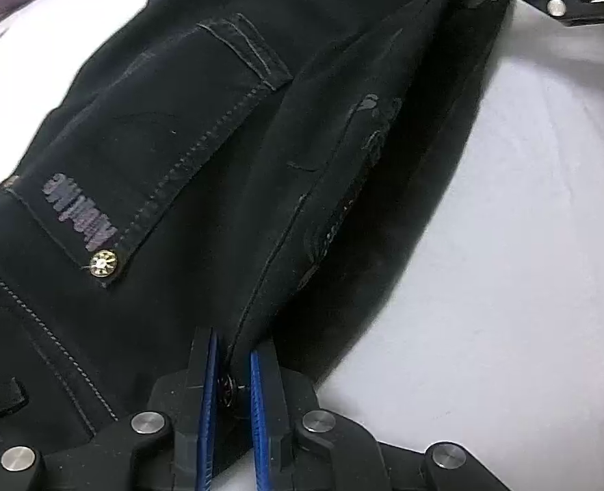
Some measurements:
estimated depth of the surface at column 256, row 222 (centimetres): 14.5
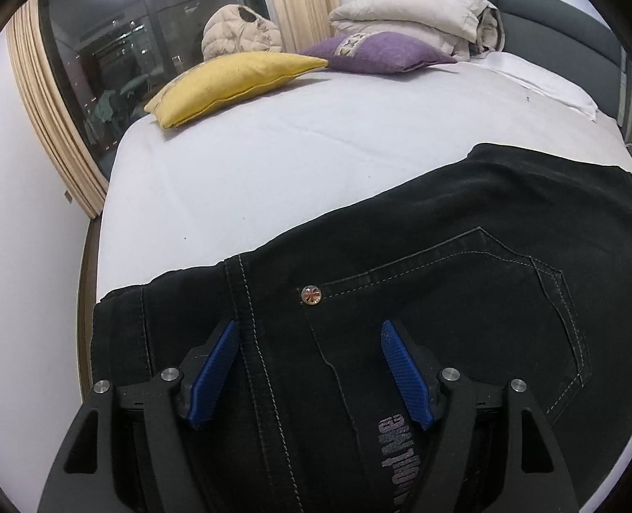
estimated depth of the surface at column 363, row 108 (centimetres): 36.5
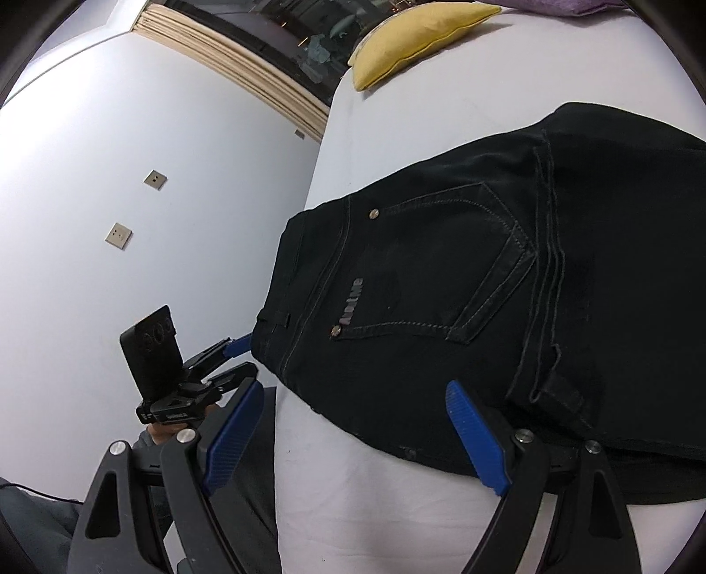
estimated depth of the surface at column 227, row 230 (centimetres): 130.7
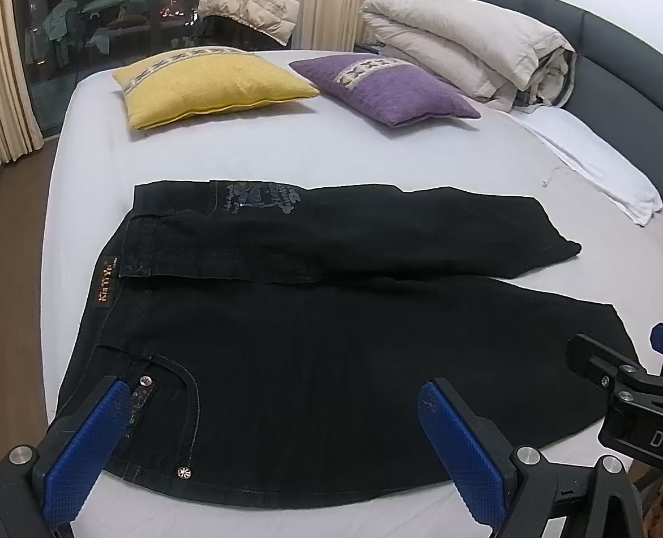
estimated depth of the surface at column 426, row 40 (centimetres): 133.8
